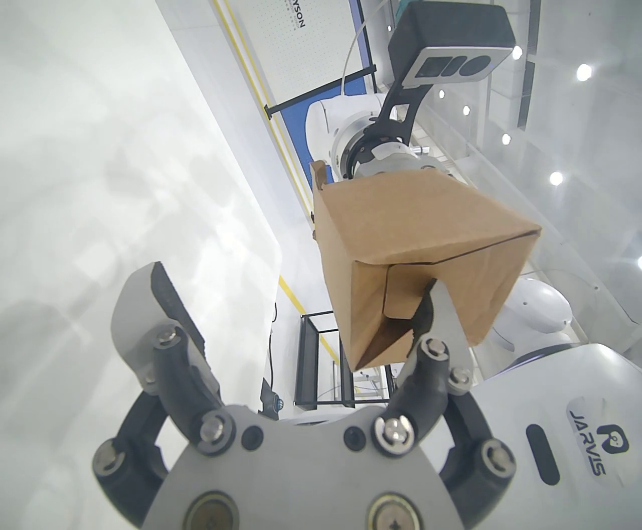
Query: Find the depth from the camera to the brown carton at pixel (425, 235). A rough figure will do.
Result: Depth: 10 cm.
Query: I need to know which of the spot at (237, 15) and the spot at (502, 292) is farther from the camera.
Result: Probably the spot at (237, 15).
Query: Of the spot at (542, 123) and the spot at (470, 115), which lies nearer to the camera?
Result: The spot at (542, 123), it seems.
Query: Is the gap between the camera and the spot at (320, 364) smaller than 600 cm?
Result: yep
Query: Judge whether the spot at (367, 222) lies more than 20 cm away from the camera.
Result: nope
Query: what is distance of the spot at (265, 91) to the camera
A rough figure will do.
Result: I'd say 247 cm.
